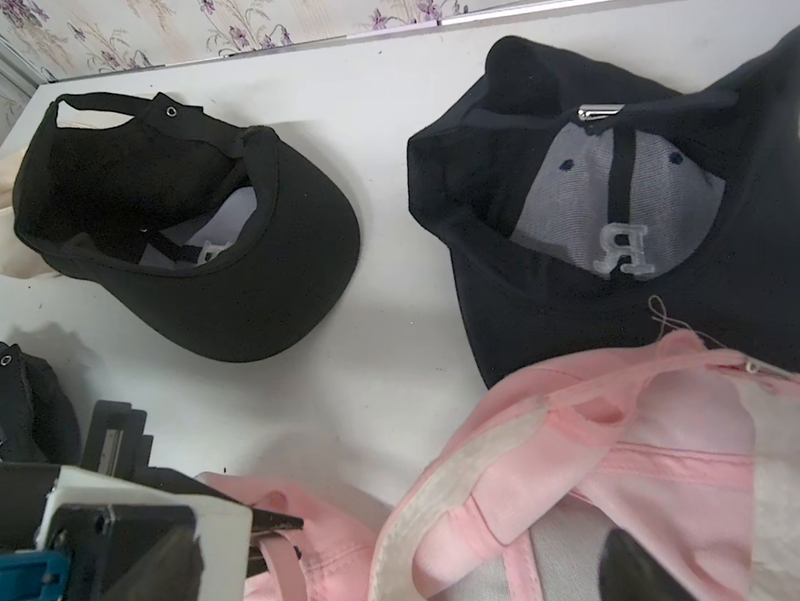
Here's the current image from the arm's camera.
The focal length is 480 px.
Question: What's the depth to the black flat-brimmed cap at (x=230, y=291) (meters)?
Answer: 0.349 m.

Question: Tell me the sideways offset of the black flat-brimmed cap at (x=230, y=291) relative to the end effector. (in meters)
Answer: 0.116 m left.

